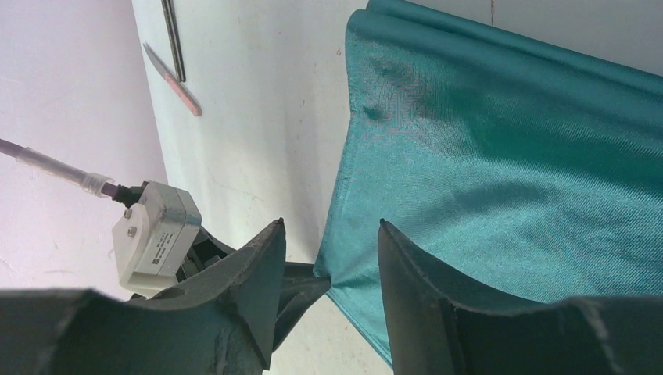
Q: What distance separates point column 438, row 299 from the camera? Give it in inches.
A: 2.7 inches
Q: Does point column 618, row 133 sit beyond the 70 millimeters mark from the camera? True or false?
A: true
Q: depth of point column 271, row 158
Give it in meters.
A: 0.334 meters
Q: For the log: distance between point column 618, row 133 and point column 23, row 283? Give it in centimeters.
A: 86.8 centimeters
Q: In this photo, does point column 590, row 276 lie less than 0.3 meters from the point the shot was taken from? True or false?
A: true
